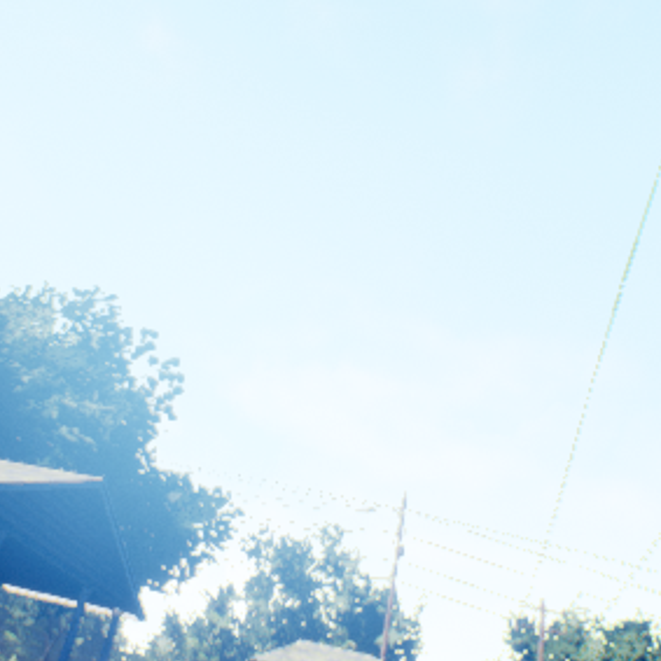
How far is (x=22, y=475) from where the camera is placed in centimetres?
1585

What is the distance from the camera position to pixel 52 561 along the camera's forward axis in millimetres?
17251

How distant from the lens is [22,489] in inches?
582

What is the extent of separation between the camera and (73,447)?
61.3 m
